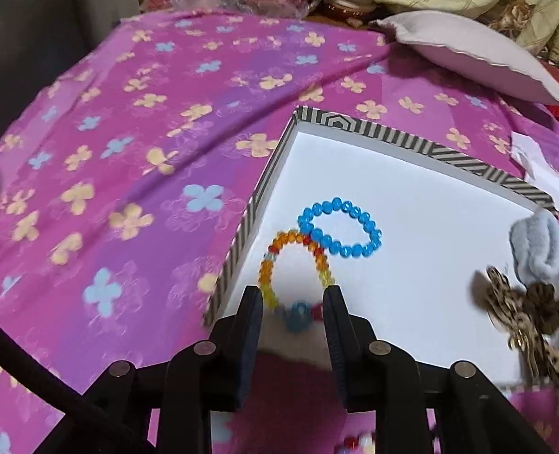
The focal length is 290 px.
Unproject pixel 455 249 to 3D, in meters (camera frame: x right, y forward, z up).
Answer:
(0.165, 0.231, -0.022)

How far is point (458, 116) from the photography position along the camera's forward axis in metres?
0.35

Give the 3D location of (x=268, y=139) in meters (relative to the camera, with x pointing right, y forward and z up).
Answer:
(-0.013, 0.298, 0.095)

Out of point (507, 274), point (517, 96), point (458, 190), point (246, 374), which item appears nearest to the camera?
point (246, 374)

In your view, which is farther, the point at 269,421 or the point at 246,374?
the point at 269,421

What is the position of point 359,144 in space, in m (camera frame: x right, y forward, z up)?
(0.085, 0.288, 0.088)

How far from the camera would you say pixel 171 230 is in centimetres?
23.7

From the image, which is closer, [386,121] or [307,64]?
[386,121]

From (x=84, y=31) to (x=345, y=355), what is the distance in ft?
5.57

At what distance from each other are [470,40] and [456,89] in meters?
0.10

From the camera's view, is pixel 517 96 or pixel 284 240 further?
pixel 517 96

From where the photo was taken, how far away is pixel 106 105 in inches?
13.37

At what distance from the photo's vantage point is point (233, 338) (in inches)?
3.40

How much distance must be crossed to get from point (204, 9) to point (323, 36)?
32.5 centimetres

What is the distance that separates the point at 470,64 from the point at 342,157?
31.6 centimetres

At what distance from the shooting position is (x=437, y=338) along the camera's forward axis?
7.49 inches

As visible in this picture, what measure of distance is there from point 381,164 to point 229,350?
0.25m

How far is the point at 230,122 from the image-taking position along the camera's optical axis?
284 mm

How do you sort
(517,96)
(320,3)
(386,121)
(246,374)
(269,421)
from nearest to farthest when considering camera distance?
(246,374), (269,421), (386,121), (517,96), (320,3)

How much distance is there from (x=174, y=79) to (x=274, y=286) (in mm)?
344

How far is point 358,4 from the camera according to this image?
1.864 ft

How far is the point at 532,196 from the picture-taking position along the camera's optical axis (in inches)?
9.49
